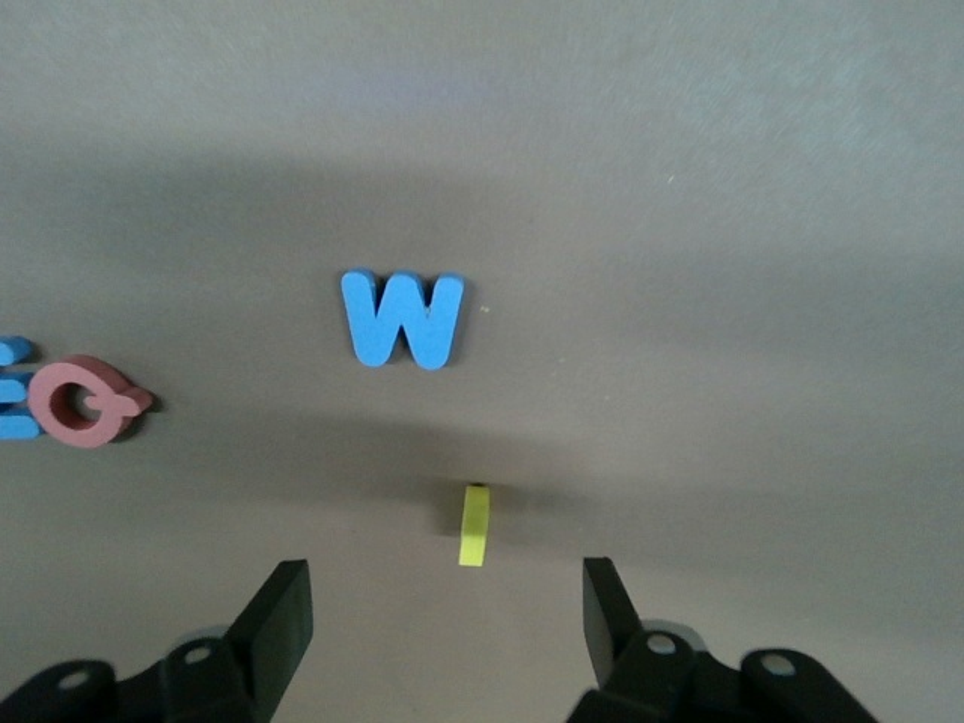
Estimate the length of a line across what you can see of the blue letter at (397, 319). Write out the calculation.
Real span ≈ 3.5 cm
Endpoints: (348, 317), (454, 322)
Apparent span = √((454 - 348)² + (322 - 317)²) = 106 px
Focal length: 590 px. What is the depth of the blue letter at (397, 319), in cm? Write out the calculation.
Distance = focal length · real span / apparent span = 590 · 3.5 / 106 = 19.5 cm
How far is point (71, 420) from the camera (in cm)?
20.7
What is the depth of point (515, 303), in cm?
19.4
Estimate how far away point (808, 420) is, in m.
0.205
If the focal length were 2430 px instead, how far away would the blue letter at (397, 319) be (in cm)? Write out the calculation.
Distance = focal length · real span / apparent span = 2430 · 3.5 / 106 = 80.2 cm
